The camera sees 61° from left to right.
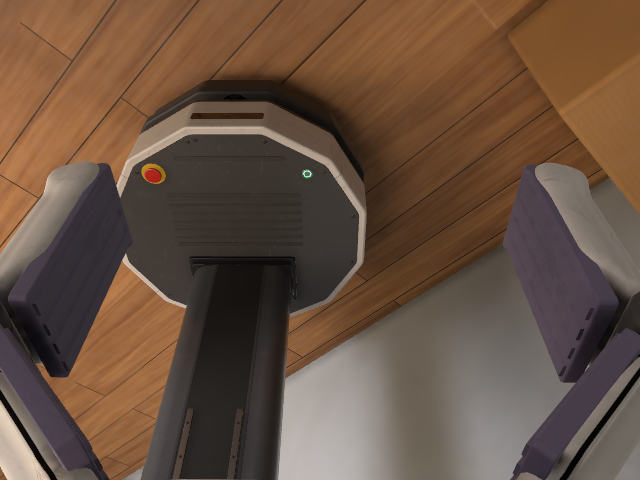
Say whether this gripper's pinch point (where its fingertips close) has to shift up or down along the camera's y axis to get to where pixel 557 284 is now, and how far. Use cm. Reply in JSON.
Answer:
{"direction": "down", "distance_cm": 1.8}

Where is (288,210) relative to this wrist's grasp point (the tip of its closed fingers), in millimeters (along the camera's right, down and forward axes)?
(-65, -52, 1007)

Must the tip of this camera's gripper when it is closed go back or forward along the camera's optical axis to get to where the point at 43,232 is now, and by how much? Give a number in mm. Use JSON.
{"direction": "back", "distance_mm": 28}

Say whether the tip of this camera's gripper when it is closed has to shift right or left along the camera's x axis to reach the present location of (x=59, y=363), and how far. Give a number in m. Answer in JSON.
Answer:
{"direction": "left", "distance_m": 0.050}

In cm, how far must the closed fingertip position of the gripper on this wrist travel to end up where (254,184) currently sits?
97.9

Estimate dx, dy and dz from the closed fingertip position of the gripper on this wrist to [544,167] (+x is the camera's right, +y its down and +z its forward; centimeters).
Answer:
(5.2, -0.7, -1.3)

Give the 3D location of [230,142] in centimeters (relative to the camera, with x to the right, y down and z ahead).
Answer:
(-17.0, -18.5, 103.9)

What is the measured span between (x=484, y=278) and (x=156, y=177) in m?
0.920

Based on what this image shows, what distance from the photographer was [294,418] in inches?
70.62

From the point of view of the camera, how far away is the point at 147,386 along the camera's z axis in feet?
6.570

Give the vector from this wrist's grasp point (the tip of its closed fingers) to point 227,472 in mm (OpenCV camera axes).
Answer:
(-145, 375, 724)

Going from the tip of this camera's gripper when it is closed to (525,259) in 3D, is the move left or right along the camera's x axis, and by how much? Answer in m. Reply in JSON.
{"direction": "right", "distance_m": 0.048}

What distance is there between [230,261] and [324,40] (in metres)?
0.522

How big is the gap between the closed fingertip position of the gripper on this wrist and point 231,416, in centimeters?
87.0

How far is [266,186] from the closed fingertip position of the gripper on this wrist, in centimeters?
97.9

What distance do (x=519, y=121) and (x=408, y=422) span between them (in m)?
0.805

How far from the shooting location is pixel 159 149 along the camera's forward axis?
3.450 feet

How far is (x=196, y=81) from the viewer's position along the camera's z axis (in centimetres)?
122.8

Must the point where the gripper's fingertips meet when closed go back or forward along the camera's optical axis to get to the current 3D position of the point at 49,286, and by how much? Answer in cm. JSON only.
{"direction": "back", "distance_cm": 3.4}

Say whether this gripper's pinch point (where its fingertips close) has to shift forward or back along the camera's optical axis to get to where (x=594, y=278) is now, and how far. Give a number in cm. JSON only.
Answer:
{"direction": "back", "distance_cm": 3.8}
